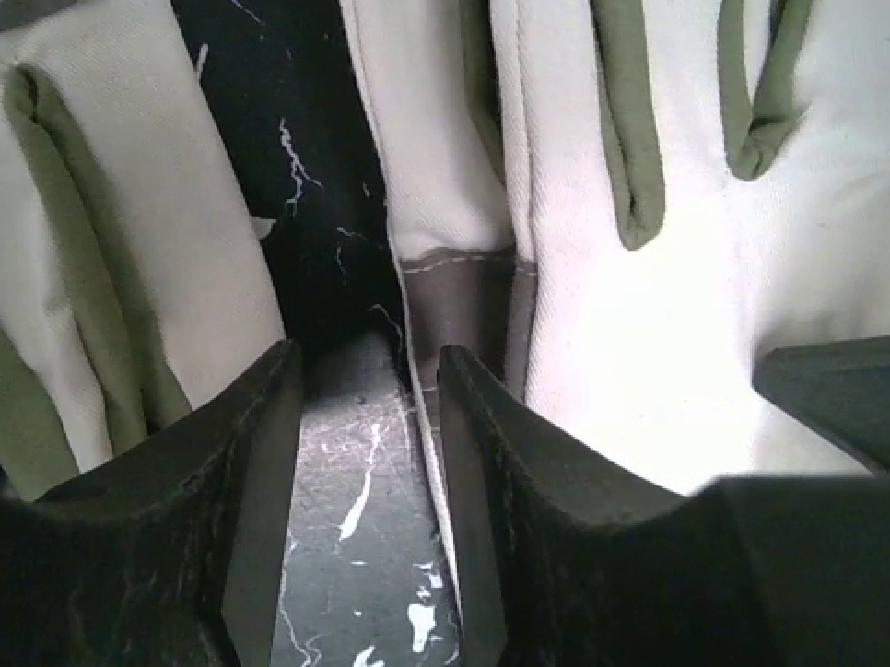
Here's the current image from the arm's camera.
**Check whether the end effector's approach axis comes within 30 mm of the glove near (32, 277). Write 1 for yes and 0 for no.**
0

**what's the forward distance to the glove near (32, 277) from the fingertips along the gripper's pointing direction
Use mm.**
7

